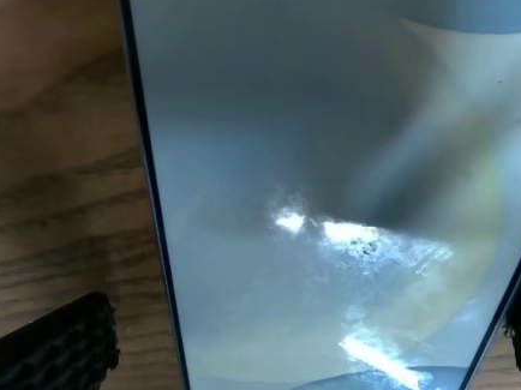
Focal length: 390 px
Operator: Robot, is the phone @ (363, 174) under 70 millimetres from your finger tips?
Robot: Yes.
